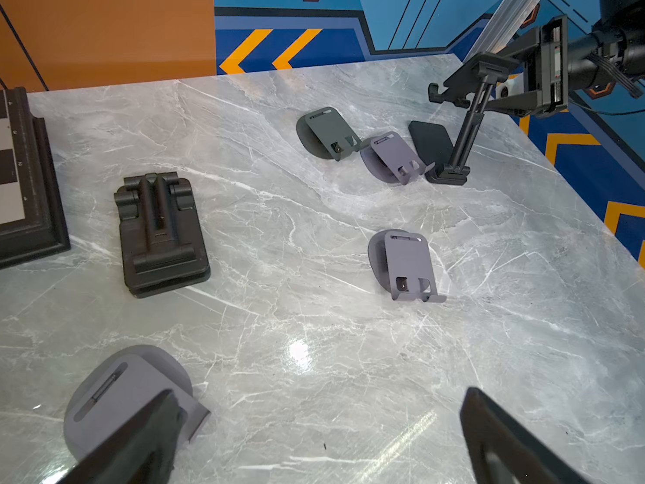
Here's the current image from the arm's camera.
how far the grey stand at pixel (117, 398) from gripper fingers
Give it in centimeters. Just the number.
19.5
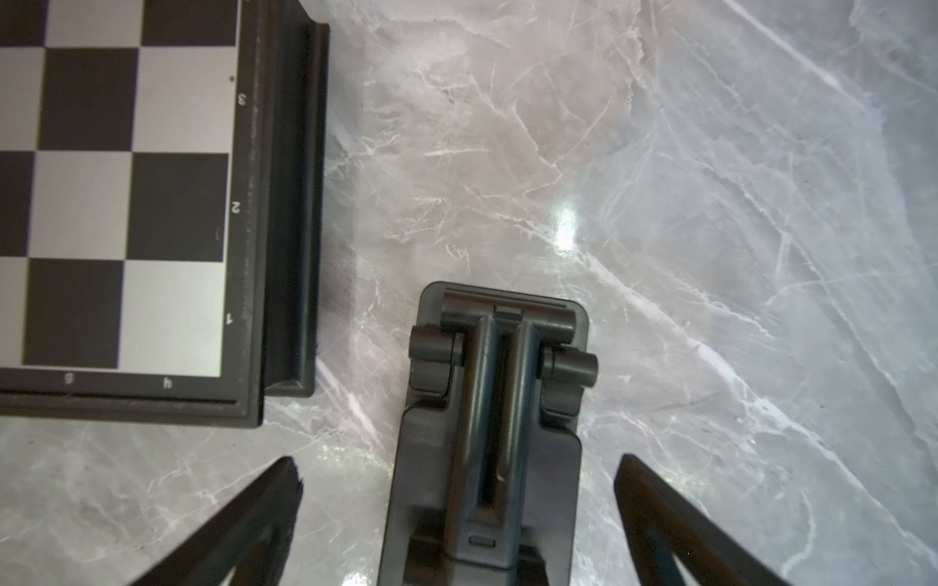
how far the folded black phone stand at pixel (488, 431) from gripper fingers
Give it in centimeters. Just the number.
2.2
